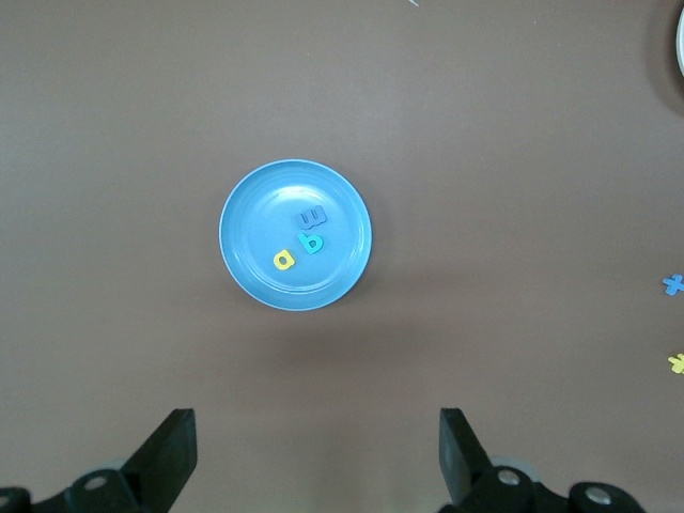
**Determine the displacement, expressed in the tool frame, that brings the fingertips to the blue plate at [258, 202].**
Left: 4.1 in, up: 4.1 in and forward: 15.4 in.

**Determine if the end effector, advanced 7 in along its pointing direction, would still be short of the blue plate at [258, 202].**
Yes.

